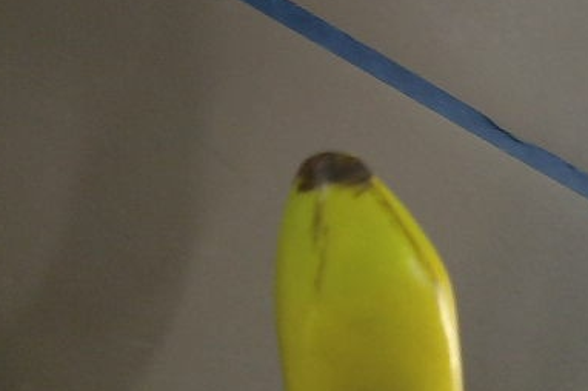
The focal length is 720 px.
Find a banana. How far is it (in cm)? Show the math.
Pixel: (365, 307)
Edges: (279, 333), (455, 318)
Size in pixels = √((455 - 279)² + (333 - 318)²) = 177 px
Actual size ≈ 4.0 cm
Depth = focal length × actual size / size in pixels = 720 × 4.0 / 177 = 16.3 cm
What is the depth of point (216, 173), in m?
0.266
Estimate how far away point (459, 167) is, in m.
0.288
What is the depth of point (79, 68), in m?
0.257
